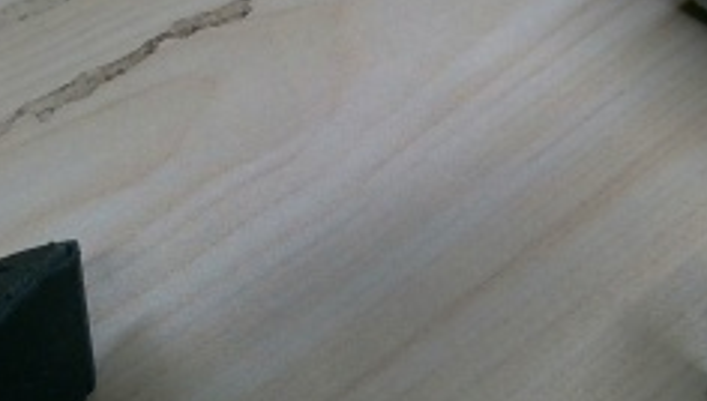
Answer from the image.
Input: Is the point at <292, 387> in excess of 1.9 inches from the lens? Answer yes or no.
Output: Yes.
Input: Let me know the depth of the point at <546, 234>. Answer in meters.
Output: Approx. 0.112 meters.
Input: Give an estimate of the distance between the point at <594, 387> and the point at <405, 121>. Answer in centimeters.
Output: Approx. 5.7 centimeters.
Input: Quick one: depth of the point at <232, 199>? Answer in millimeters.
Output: Approx. 115 millimeters.
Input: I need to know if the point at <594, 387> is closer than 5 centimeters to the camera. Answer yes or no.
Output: No.
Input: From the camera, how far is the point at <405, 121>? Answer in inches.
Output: Approx. 4.8 inches.
